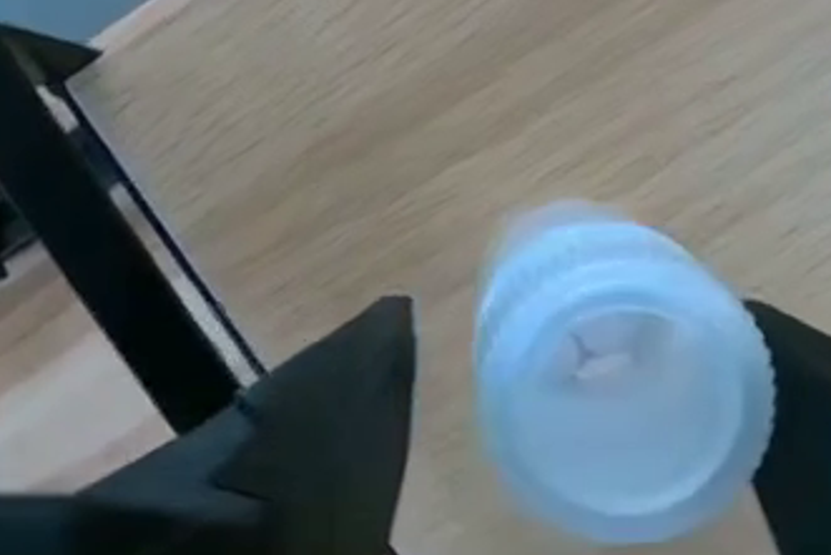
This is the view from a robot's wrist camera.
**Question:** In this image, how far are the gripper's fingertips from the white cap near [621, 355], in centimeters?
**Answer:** About 2.7cm straight-line.

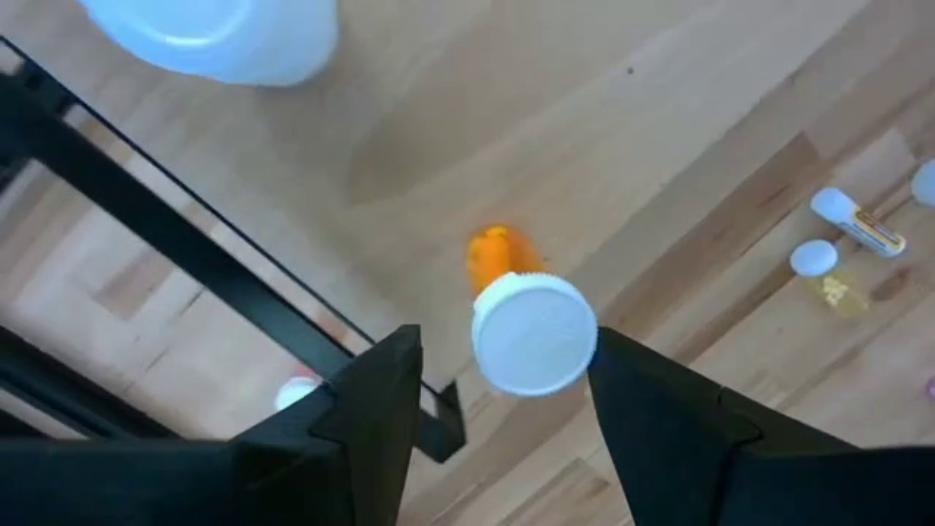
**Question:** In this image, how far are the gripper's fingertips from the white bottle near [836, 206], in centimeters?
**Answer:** About 31.8cm straight-line.

